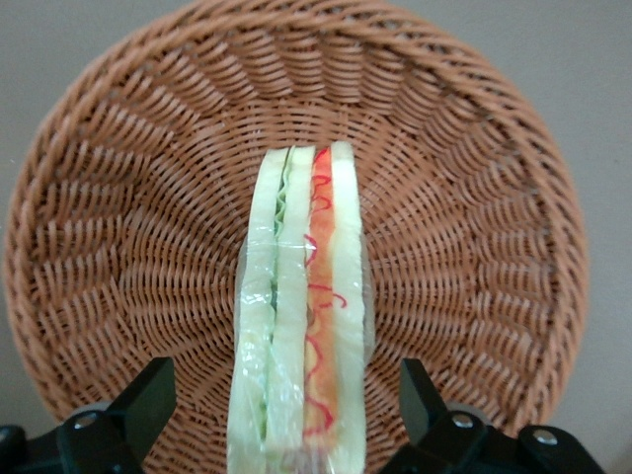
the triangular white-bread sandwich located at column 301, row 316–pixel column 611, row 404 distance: 10 in.
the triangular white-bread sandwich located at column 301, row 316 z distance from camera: 5 in.
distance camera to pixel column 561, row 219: 7 in.
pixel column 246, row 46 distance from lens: 7 in.
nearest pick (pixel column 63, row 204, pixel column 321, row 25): Pixel column 321, row 25.
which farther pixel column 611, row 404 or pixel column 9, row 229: Pixel column 611, row 404.
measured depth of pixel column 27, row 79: 9 in.
